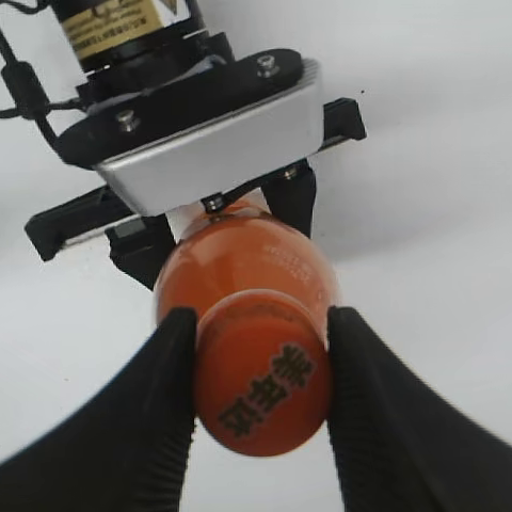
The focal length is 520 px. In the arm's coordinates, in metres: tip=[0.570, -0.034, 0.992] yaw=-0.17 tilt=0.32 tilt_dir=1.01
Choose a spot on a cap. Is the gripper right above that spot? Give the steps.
Cap: pixel (261, 387)
Spot straight below the gripper: (264, 345)
Error right in the picture ≈ -0.004 m
Error up in the picture ≈ -0.003 m
Picture right, in the arm's axes = (cos(yaw), sin(yaw)) = (cos(-0.17), sin(-0.17)) = (0.986, -0.169)
Picture up, in the arm's axes = (-sin(yaw), cos(yaw)) = (0.169, 0.986)
Move = error right × picture right + error up × picture up = -0.004 × (0.986, -0.169) + (-0.003) × (0.169, 0.986) = (-0.004, -0.002) m
New position = tip + move = (0.570, -0.034) + (-0.004, -0.002) = (0.566, -0.036) m
Distance to move = √((-0.004)² + (-0.002)²) = 0.004 m
Lined up (within 0.02 m)? 0.004 < 0.02, so yes
